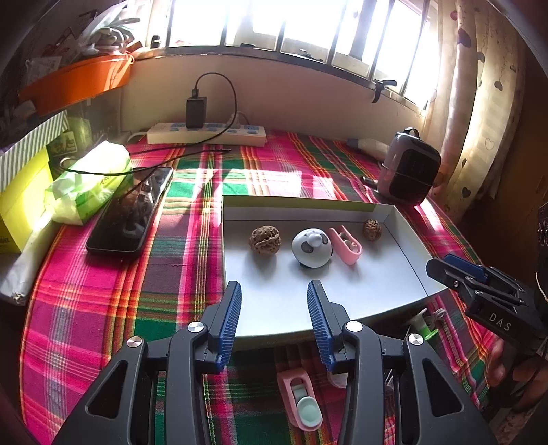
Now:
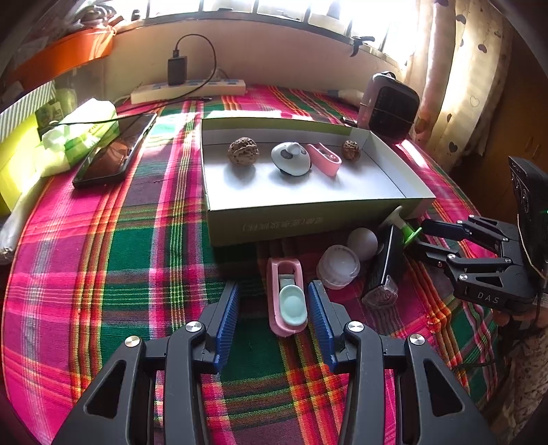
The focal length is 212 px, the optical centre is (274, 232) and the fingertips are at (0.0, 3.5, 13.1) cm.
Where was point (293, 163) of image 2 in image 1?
[313, 256]
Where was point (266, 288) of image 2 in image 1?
[282, 396]
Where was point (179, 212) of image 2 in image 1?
[200, 308]
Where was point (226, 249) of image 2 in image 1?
[245, 352]
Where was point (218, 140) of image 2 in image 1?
[238, 216]
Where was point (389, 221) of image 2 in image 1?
[411, 322]
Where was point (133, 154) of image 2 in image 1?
[148, 224]
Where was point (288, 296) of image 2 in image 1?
[305, 405]
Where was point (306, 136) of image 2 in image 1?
[327, 214]
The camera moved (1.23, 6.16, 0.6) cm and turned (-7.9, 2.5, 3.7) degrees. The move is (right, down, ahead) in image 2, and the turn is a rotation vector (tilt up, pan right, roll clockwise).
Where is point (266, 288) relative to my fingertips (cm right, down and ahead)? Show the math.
Match in image 1: (282, 396)
Lens distortion: too large to triangulate
Depth: about 13.3 cm
Right of the camera = (x - centre x) * depth / focal length = (266 - 274) * 13.3 / 212 = -0.5 cm
Down from the camera = (y - centre y) * depth / focal length = (288 - 232) * 13.3 / 212 = 3.5 cm
Offset = (right, down, depth) - fingertips = (-0.5, 3.5, 13.3) - (0.0, 3.5, 13.1) = (-0.5, 0.0, 0.2) cm
Between the fingers? yes
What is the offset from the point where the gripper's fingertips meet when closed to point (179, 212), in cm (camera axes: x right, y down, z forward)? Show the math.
Match in image 1: (200, 308)
Lens distortion: too large to triangulate
Depth: about 15.9 cm
Right of the camera: about -7.7 cm
Down from the camera: about -1.7 cm
Offset = (right, down, depth) - fingertips = (-7.7, -1.7, 15.9) - (0.0, 3.5, 13.1) = (-7.7, -5.2, 2.8) cm
Between the fingers? no
